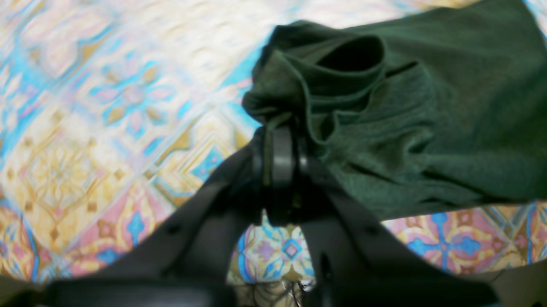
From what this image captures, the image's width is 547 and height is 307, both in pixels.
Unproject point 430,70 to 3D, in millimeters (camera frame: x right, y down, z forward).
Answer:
(121, -68, 184)

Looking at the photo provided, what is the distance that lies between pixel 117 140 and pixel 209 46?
0.360 feet

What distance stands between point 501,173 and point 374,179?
100 mm

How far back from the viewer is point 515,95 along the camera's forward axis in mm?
181

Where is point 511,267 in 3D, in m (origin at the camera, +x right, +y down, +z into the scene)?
(0.201, 0.096, 0.196)

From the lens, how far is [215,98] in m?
0.196

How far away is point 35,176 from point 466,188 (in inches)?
13.59

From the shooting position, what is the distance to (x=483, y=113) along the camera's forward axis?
0.181 metres

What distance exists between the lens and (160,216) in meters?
0.189

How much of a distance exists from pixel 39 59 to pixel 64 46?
23 mm

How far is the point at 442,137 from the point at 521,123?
0.222 ft

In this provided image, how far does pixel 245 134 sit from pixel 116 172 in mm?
109

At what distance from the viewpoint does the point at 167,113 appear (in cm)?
19.4

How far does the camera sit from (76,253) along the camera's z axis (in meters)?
0.186

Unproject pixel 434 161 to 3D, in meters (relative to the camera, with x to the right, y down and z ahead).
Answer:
(0.120, 0.004, 0.177)

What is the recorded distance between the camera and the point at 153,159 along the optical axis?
0.192 metres

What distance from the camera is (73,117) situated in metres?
0.189

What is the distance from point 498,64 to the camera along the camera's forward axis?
18.2cm
